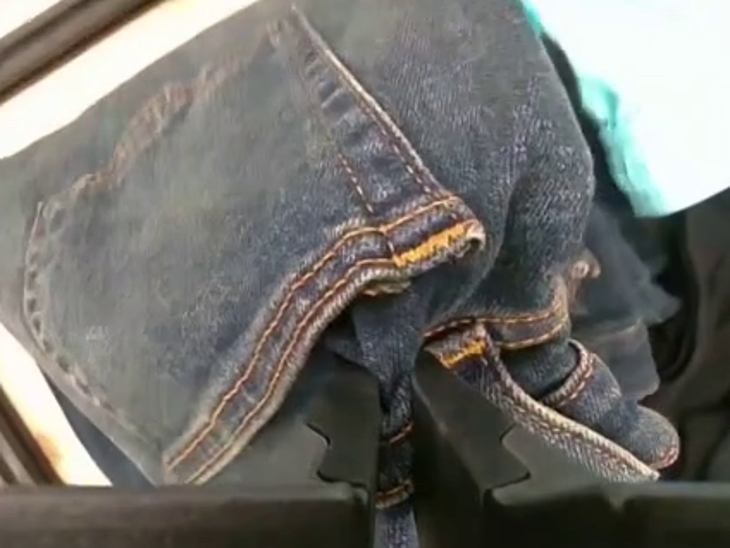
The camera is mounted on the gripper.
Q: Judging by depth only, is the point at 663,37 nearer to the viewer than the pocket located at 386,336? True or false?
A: False
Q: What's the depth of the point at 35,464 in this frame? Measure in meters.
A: 0.283m
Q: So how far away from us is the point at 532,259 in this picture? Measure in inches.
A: 4.3in
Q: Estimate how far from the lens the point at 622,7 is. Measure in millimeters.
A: 239mm
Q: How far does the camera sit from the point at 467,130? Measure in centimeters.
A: 10.5cm
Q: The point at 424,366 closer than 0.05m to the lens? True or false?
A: False
